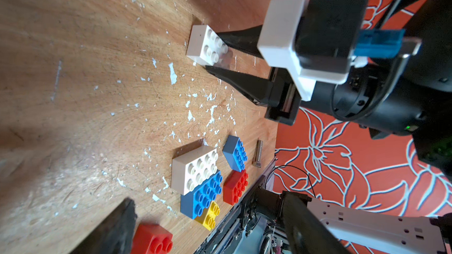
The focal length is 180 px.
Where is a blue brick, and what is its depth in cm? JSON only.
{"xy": [197, 199], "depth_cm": 19.7}
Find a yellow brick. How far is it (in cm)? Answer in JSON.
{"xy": [206, 219], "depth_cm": 22.7}
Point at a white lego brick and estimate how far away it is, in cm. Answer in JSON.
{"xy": [194, 166], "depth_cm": 18.6}
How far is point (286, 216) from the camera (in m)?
0.092
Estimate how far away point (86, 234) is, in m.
0.121
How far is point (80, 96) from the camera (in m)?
0.108
